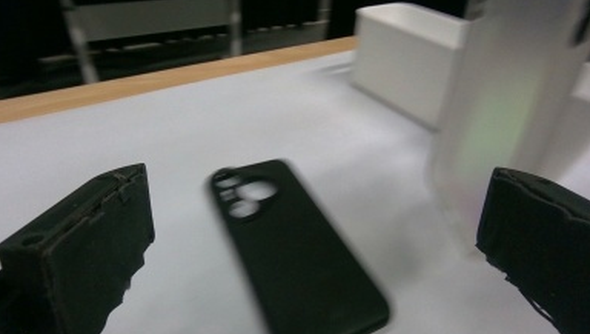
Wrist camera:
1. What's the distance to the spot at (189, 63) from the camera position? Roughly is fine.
approximately 1.9 m
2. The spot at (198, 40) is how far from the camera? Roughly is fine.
approximately 2.2 m
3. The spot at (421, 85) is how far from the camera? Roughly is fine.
approximately 0.4 m
